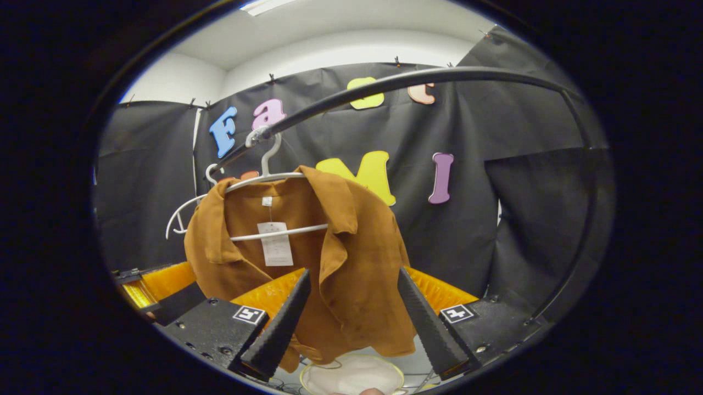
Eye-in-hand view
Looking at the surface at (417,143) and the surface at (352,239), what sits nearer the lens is the surface at (352,239).
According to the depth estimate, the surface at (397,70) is 78 cm from the camera.
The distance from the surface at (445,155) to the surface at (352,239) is 78 cm.
